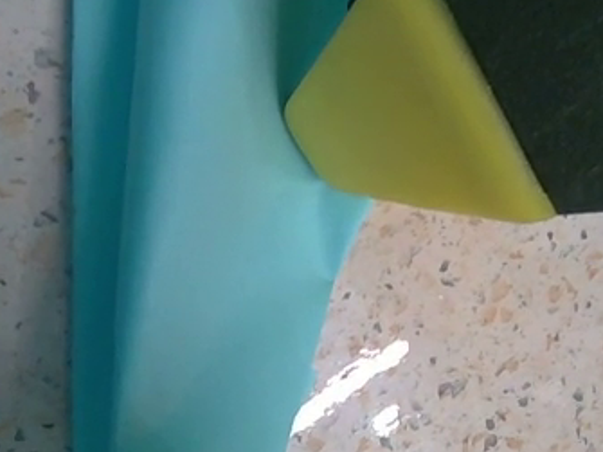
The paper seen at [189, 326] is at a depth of 9.9 cm.
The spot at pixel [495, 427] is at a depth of 13.3 cm.
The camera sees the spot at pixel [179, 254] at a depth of 9.9 cm.
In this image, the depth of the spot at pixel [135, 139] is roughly 9.9 cm.
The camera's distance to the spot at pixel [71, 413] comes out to 9.8 cm.
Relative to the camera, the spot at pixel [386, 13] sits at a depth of 8.1 cm.
